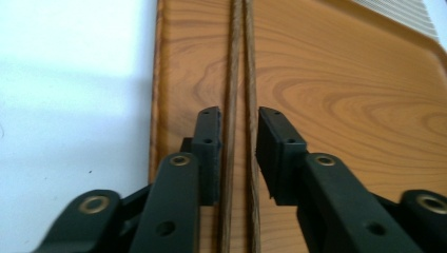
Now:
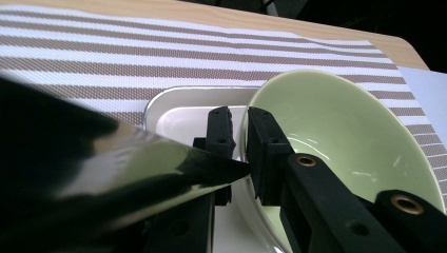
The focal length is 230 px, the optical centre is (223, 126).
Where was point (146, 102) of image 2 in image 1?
out of view
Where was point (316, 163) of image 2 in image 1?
on the gripper
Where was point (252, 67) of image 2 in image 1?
out of view
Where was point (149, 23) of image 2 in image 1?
out of view
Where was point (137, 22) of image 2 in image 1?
out of view
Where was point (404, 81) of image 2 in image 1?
out of view
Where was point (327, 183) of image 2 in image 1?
on the gripper
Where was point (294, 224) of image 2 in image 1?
on the gripper
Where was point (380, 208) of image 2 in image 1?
on the gripper
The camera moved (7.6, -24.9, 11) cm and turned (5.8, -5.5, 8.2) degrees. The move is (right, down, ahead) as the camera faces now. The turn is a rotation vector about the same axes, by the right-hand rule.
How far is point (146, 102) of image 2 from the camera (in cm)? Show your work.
Same point in image 1: out of view, so can't triangulate
Estimated depth ≈ 17.7 cm
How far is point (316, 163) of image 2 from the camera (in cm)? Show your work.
Same point in image 1: it moves with the camera, so can't triangulate
Estimated depth ≈ 7.3 cm
